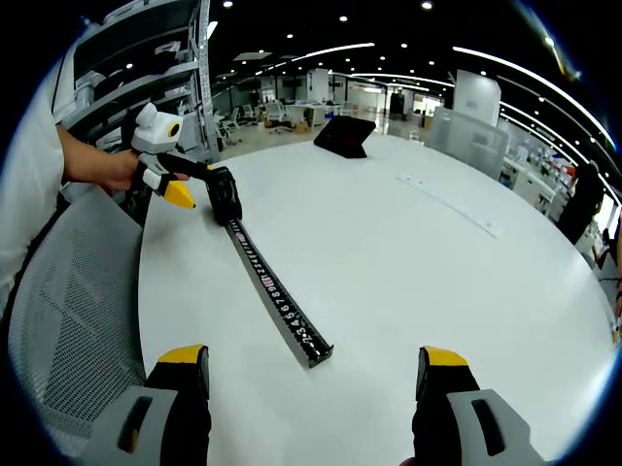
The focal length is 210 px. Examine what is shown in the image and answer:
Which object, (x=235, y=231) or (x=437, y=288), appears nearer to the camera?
(x=437, y=288)

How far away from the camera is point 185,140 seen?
0.980 metres

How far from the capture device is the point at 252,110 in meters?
4.331

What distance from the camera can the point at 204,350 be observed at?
0.269 ft

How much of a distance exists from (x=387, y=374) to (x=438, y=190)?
414mm

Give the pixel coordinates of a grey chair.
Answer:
(68, 320)

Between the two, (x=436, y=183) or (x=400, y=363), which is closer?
(x=400, y=363)

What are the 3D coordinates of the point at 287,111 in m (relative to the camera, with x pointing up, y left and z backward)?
(2.969, 0.582, -3.777)

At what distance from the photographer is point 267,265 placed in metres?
0.237

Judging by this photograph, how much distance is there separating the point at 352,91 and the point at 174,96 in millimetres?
4622

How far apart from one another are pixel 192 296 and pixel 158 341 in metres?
0.071

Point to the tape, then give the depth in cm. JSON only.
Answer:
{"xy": [223, 193], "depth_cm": 28.9}

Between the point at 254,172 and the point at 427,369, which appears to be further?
the point at 254,172

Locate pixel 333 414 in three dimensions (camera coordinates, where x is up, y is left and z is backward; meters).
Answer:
(-0.135, -0.016, -0.126)

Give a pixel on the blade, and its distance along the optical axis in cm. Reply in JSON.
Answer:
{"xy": [271, 285], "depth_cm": 21.4}

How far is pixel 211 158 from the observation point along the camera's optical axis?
0.968 metres

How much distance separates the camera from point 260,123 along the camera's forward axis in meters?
4.197

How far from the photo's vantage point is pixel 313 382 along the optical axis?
5.78 inches

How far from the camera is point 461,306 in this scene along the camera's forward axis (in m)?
0.192

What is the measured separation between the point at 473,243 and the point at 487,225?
9.9 cm
